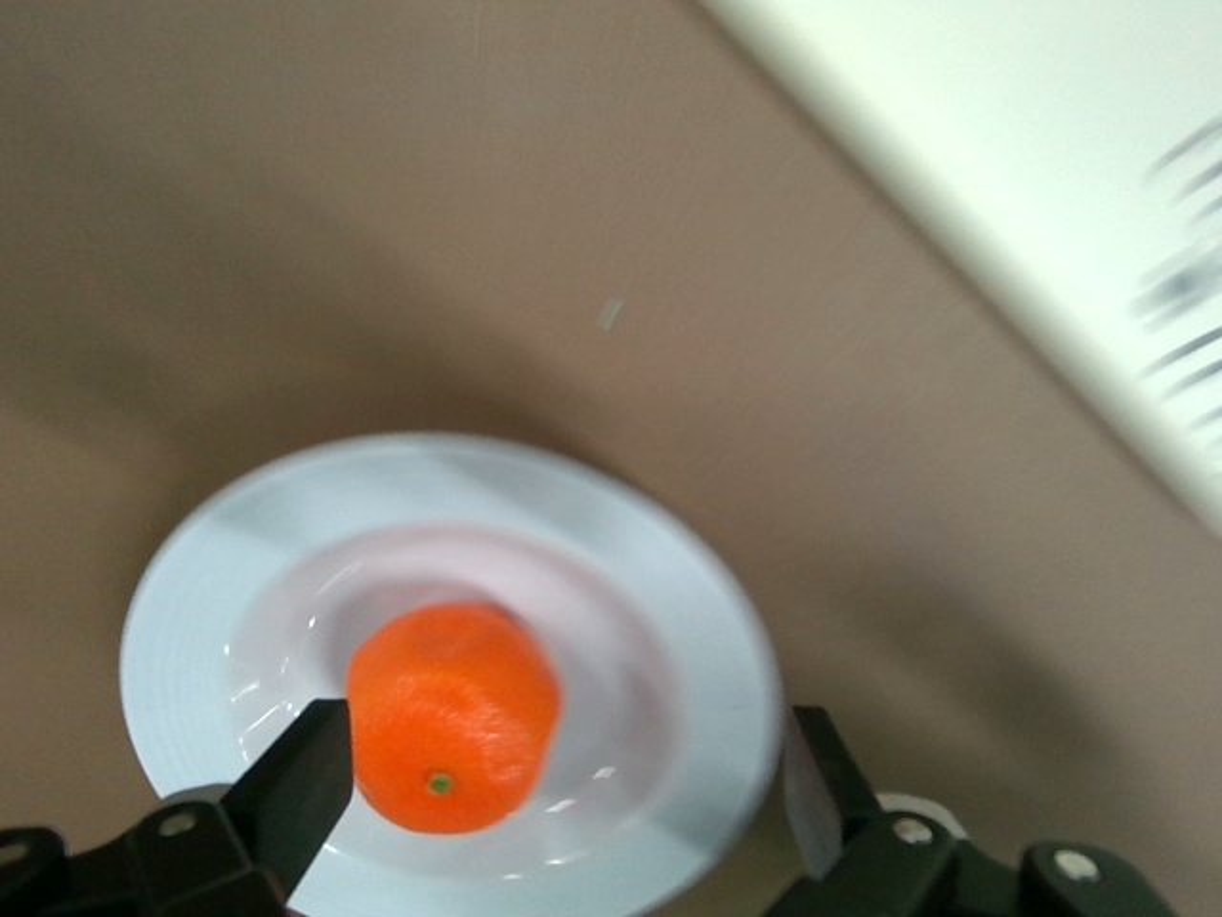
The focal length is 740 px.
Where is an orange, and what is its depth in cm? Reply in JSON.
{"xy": [451, 686], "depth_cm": 21.9}
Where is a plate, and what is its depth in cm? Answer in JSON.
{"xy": [350, 533], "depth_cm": 23.0}
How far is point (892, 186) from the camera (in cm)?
20.9
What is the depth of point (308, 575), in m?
0.238
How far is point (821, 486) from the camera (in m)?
0.244
